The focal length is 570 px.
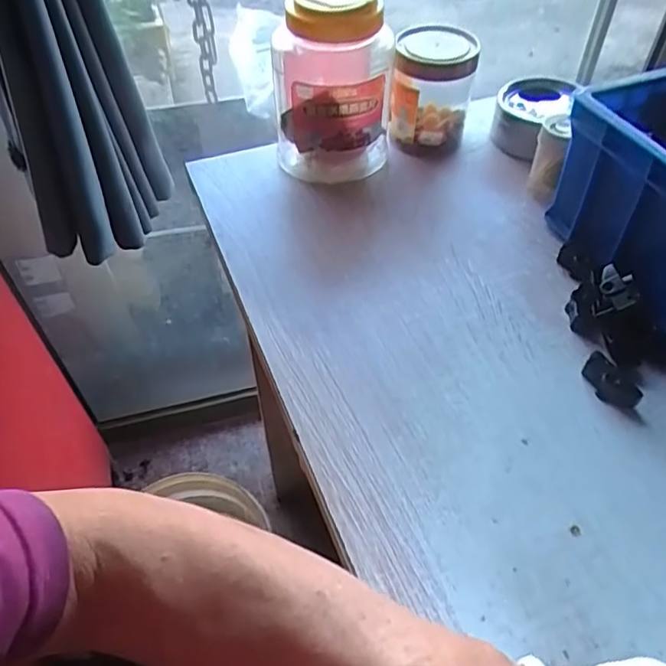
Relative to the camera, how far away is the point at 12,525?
10.26 inches

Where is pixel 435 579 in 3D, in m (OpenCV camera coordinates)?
(0.062, 0.149, 0.346)

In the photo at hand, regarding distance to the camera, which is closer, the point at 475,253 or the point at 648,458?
the point at 648,458

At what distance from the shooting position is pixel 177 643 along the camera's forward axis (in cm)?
28.0

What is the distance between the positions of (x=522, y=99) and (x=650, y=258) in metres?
0.28

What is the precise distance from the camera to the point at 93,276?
1.11 metres

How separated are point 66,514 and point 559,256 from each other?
44.0cm

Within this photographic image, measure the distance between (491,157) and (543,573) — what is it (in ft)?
1.49

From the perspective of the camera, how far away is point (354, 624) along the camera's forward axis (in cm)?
27.6

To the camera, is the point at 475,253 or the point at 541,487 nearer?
the point at 541,487

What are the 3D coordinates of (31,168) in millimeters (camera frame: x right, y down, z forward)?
(-295, -161, 559)

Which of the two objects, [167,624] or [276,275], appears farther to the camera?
[276,275]

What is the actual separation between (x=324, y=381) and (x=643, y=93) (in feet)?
1.21

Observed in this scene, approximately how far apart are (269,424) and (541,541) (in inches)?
31.23

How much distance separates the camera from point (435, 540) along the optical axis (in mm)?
360

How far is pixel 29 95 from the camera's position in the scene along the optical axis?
18.84 inches

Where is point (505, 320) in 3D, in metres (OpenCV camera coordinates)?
(0.145, -0.011, 0.480)

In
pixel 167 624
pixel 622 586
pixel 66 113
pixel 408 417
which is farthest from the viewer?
pixel 66 113

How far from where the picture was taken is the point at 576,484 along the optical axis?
0.38 m

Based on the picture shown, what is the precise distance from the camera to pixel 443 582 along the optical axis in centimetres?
34.5

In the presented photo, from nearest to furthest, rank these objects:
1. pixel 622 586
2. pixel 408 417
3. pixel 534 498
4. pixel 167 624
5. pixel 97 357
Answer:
pixel 167 624
pixel 622 586
pixel 534 498
pixel 408 417
pixel 97 357

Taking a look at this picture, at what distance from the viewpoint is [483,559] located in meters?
0.35

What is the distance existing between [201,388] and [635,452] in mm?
963
